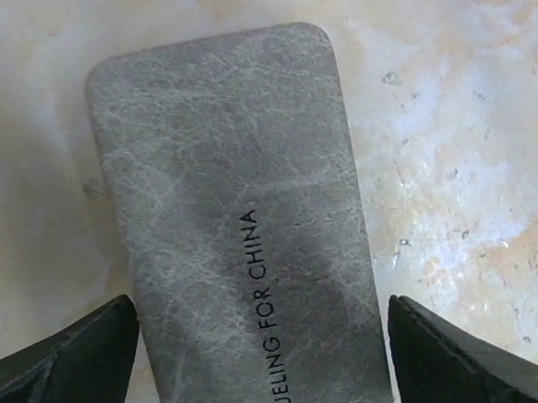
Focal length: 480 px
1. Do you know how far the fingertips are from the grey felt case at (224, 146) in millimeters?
53mm
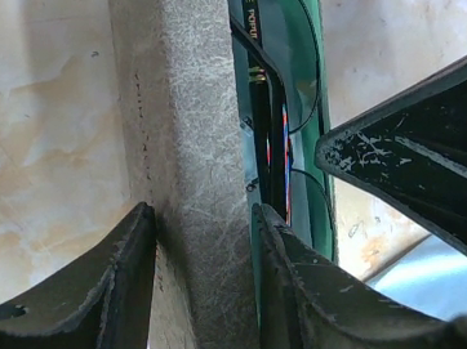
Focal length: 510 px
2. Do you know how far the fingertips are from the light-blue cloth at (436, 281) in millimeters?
146mm
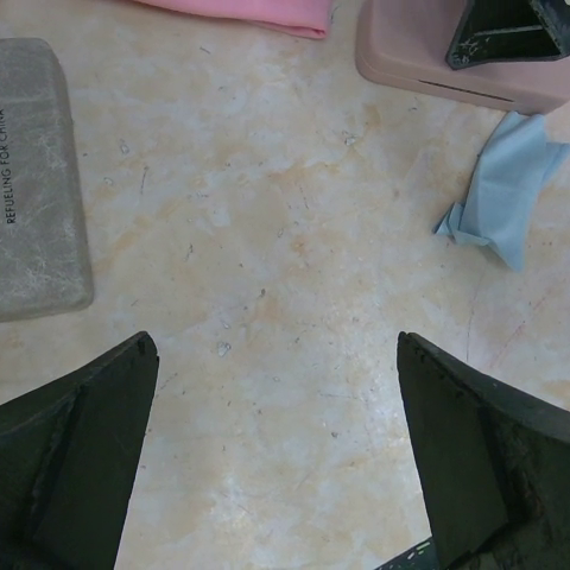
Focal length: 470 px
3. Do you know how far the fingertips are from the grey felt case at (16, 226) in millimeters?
181mm
